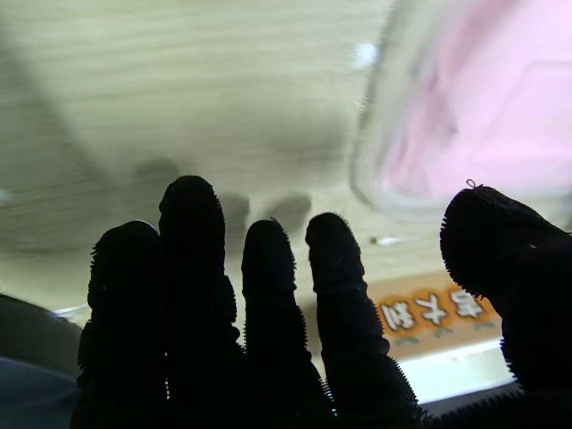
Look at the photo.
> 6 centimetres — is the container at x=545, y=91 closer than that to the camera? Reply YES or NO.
NO
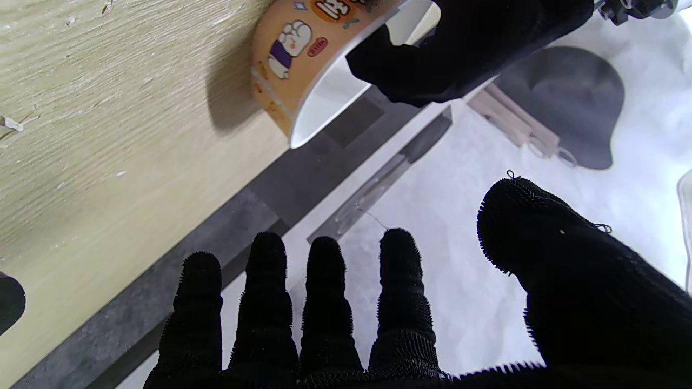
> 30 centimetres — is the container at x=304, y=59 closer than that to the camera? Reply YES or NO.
YES
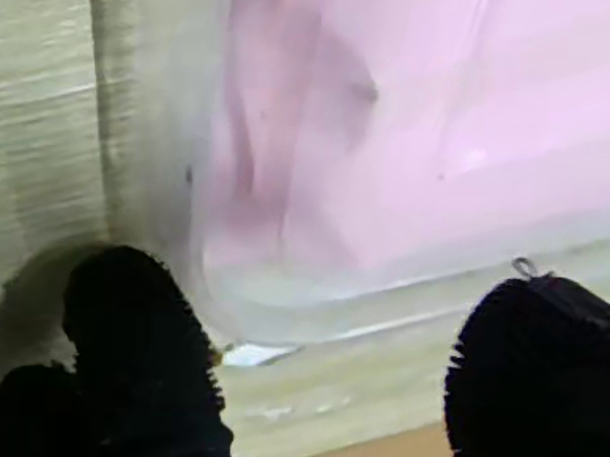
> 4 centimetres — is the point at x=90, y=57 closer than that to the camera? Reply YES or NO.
NO
